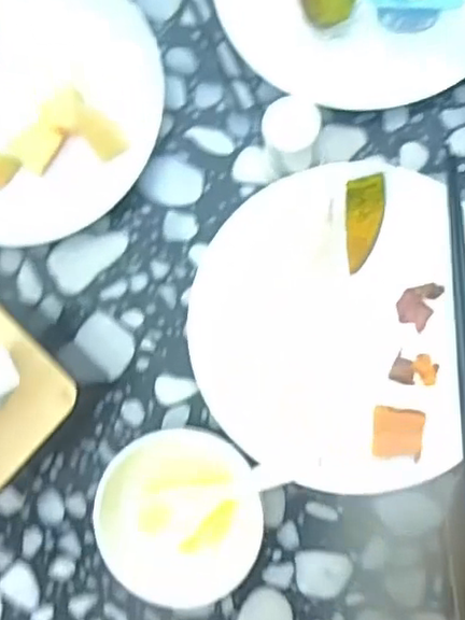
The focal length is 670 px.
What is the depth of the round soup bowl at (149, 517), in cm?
48.5
